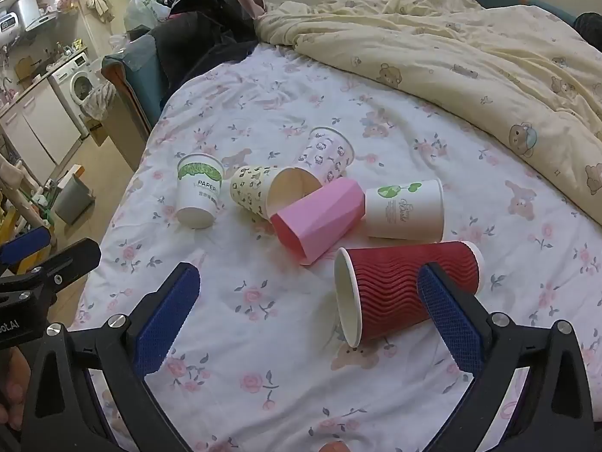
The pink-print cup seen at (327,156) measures 2.3 in across.
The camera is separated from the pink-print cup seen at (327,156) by 12.6 in.
